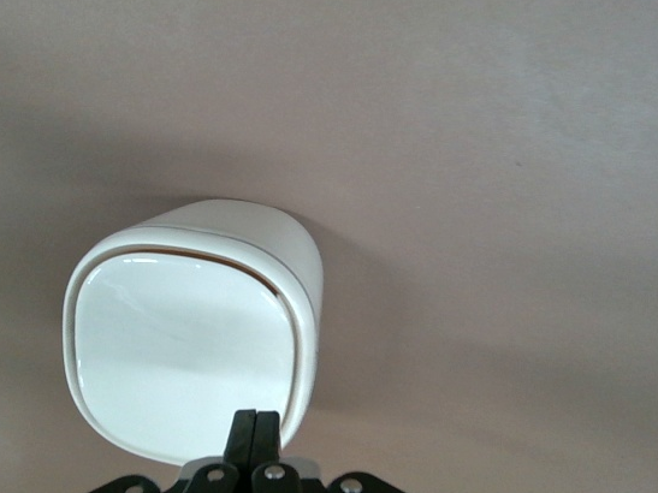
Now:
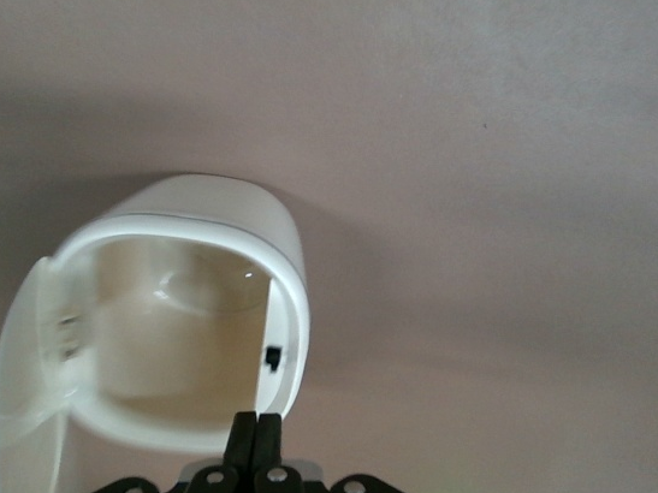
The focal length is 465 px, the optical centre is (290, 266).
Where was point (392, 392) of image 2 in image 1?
[414, 435]
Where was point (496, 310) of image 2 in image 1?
[528, 357]
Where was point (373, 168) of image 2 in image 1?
[401, 202]
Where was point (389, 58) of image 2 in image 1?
[421, 94]
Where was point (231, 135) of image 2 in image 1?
[264, 162]
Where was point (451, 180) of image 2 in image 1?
[482, 218]
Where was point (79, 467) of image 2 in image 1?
[96, 480]
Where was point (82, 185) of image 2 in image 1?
[122, 203]
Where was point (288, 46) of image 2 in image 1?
[322, 80]
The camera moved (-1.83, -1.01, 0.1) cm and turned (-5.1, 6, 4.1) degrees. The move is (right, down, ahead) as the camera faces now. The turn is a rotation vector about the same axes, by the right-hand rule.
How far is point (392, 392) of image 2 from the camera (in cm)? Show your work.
Same point in image 1: (414, 435)
Lens distortion: small
Corrected for the turn = (414, 435) rotated by (5.1, -6, -4.1) degrees = (370, 379)
Parallax in x = 370 − 392 = -22 px
Pixels from centre = 370 − 290 = 80 px
Depth = (focal length × move right − pixels from centre × move ahead) / parallax = (465 × (-1.83) − 80 × 0.1) / (-22) = (-850.95 − 8) / (-22) = -858.95 / (-22) = 39.0 cm
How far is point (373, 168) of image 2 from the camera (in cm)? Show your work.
Same point in image 1: (401, 202)
Lens distortion: small
Corrected for the turn = (401, 202) rotated by (5.1, -6, -4.1) degrees = (346, 155)
Parallax in x = 346 − 373 = -27 px
Pixels from centre = 346 − 290 = 56 px
Depth = (focal length × move right − pixels from centre × move ahead) / parallax = (465 × (-1.83) − 56 × 0.1) / (-27) = (-850.95 − 5.6) / (-27) = -856.55 / (-27) = 31.7 cm
